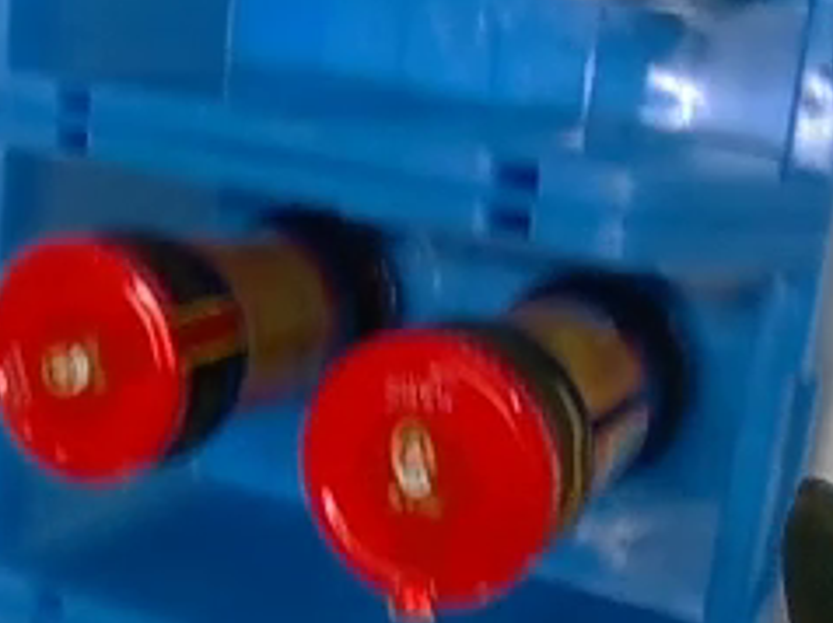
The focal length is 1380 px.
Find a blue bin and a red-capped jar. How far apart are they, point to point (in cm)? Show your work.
Blue bin: pixel (257, 5), depth: about 47.5 cm
Red-capped jar: pixel (467, 442), depth: about 31.5 cm
Offset across the image: about 15.6 cm
Depth offset = 47.5 - 31.5 = 16.0 cm
Distance = sqrt(offset across the image^2 + depth offset^2) = sqrt(15.6^2 + 16.0^2) = 22.3 cm
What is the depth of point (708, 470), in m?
0.430
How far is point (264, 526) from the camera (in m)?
0.482
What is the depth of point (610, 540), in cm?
45.0
